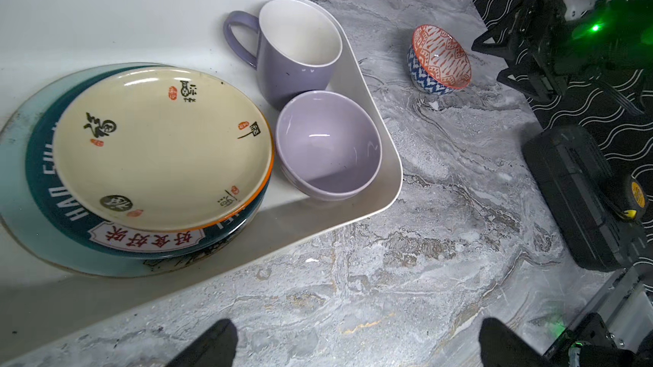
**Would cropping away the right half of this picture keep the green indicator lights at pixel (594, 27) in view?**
No

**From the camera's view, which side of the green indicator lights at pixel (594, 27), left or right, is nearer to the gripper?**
Left

